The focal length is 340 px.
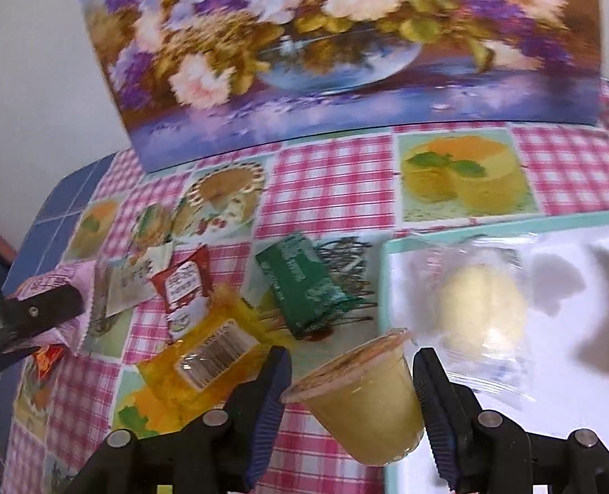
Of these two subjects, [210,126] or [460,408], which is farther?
[210,126]

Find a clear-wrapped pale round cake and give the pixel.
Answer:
[484,313]

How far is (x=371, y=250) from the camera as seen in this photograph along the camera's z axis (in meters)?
0.246

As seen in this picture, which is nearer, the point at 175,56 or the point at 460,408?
the point at 460,408

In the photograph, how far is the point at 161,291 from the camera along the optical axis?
0.265 metres

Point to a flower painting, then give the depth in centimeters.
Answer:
(343,7), 25.5 centimeters

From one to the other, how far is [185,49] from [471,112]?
31.7 centimetres

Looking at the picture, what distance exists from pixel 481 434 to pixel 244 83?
367mm

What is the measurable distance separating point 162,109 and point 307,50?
200 mm

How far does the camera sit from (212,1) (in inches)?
10.78

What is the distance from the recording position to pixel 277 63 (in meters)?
0.309

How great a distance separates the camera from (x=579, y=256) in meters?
0.178

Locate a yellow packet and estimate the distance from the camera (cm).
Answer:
(212, 362), 18.9 cm

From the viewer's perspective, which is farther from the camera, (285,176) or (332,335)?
(285,176)

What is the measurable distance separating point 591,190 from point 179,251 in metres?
0.388

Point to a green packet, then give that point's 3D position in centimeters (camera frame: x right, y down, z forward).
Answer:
(310,285), at (0.4, 2.5, 21.8)

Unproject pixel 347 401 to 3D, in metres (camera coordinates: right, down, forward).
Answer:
(0.012, 0.047, 0.093)

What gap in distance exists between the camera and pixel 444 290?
0.168 m

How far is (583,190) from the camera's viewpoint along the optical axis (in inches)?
8.14

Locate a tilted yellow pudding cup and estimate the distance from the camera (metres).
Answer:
(365, 406), 0.093 metres

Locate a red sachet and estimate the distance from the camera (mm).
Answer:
(182, 288), 257 mm

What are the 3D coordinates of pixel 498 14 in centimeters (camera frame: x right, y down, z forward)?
(16.7, -21.9, 21.3)

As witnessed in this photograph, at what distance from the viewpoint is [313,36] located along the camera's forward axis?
0.281 m
